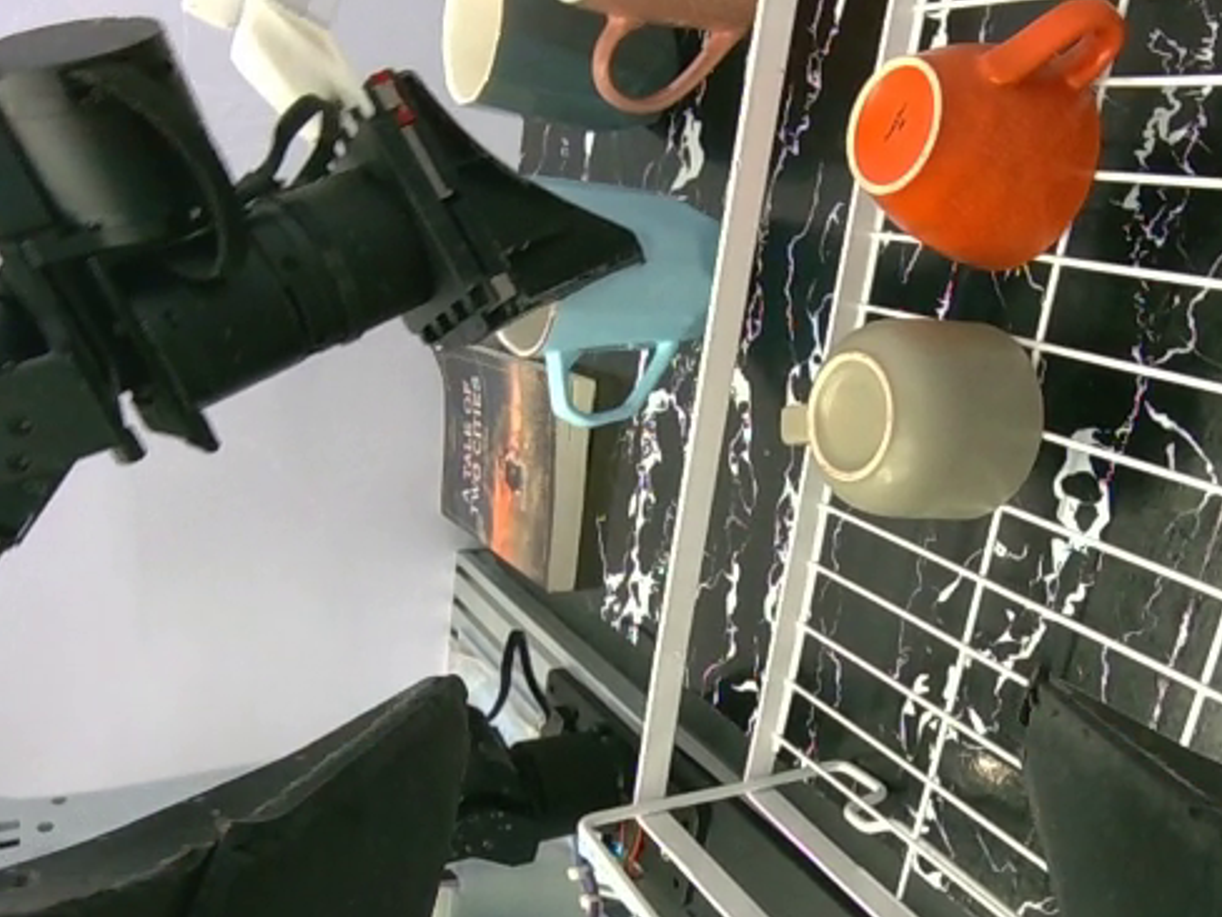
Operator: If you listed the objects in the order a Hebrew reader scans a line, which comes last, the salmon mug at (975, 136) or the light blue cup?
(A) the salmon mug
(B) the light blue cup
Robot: (B)
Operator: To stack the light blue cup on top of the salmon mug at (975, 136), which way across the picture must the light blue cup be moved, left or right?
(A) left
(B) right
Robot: (B)
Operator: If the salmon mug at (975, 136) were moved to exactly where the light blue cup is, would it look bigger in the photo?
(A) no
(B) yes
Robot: (A)
